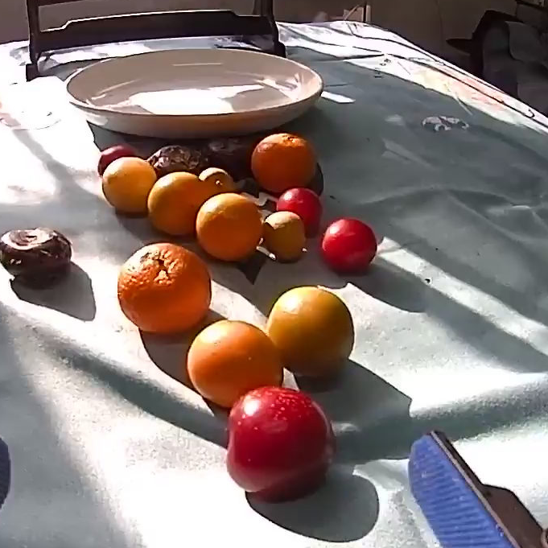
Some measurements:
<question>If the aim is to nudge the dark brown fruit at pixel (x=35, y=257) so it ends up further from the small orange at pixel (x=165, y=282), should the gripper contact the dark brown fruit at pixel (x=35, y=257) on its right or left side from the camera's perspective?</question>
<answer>right</answer>
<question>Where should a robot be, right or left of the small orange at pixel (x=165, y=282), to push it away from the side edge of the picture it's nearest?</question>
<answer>left</answer>
